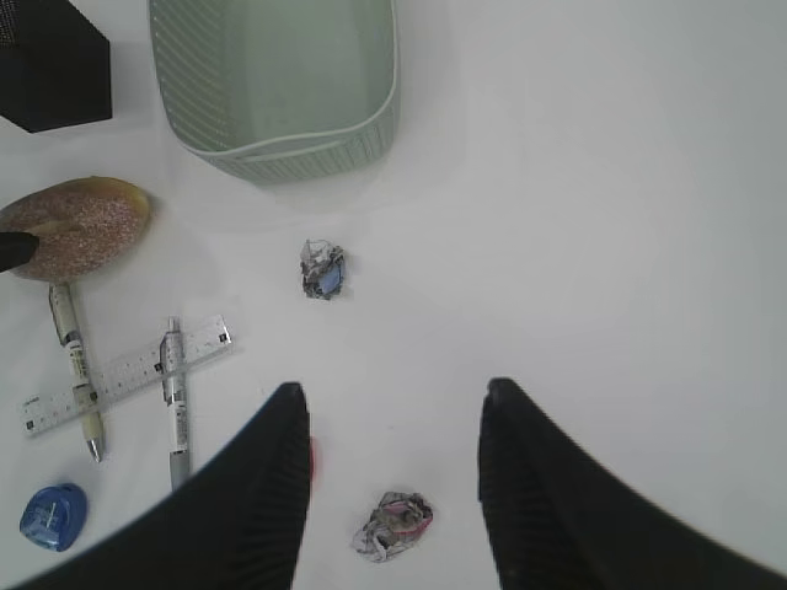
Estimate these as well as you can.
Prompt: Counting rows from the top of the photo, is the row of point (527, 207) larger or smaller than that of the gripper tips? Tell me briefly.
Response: The row number is smaller for point (527, 207).

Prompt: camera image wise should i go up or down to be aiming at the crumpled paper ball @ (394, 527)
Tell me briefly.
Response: Nudge it down.

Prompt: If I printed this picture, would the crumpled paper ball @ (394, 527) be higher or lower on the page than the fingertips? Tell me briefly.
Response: The crumpled paper ball @ (394, 527) is lower in the picture.

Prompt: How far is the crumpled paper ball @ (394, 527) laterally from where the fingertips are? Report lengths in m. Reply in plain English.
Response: 0.005 m right to line up with the crumpled paper ball @ (394, 527).

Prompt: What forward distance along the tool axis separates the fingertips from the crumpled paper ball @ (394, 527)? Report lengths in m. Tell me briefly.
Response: The crumpled paper ball @ (394, 527) is 0.176 m ahead.

